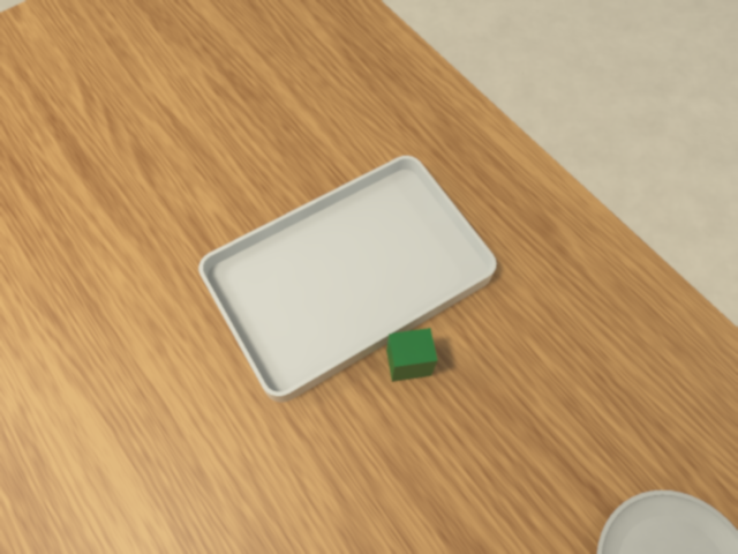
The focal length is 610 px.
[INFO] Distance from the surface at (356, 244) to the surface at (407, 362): 16 cm
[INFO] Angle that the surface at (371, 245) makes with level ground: 0 deg
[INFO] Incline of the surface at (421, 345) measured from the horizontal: 0 deg
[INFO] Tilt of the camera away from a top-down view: 25 deg
